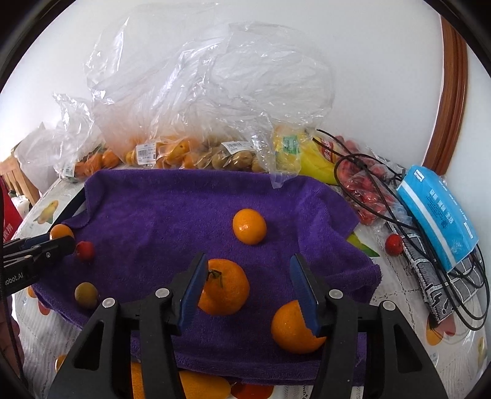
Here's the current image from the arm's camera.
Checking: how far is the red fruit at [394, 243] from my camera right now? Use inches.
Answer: The camera is 6.8in from the red fruit at [394, 243].
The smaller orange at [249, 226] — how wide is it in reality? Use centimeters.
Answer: Somewhere near 3.3cm.
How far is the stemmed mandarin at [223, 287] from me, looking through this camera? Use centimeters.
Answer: 11.7cm.
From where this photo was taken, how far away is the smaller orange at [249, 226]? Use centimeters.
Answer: The depth is 17.5cm.
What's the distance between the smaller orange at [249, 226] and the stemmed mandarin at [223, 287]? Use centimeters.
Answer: My estimate is 7.0cm.
